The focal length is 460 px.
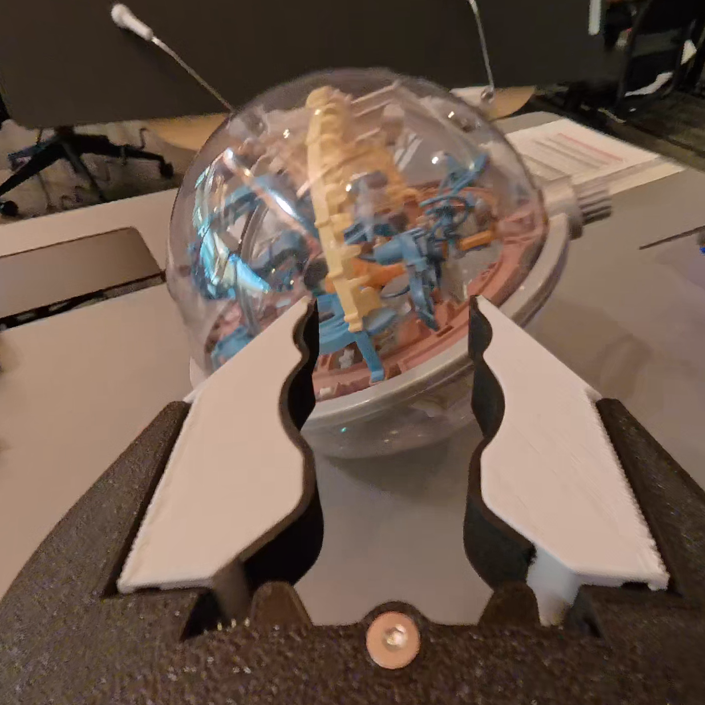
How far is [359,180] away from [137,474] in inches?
5.11

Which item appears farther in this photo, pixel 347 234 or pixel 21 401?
pixel 21 401

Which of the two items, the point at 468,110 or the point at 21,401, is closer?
the point at 468,110

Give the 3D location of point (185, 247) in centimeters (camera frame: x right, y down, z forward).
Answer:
(-6.9, -4.5, 20.3)

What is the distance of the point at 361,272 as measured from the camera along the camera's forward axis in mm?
166

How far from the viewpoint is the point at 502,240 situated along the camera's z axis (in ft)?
0.60

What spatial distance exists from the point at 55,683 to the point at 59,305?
41.5cm

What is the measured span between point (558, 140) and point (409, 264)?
65.8 cm

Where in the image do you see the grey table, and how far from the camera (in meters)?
(679,422), 0.298 meters

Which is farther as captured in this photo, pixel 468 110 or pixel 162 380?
pixel 162 380

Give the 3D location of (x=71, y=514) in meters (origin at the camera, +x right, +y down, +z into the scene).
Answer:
(-0.042, 0.025, 0.075)

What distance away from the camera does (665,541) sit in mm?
63

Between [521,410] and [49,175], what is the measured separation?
2.61 m

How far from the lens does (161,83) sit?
305 mm

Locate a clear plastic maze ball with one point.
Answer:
(353, 238)

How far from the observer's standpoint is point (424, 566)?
240mm

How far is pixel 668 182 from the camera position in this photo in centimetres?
56.8

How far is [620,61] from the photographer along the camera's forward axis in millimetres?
1926

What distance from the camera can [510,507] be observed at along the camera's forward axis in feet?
0.23
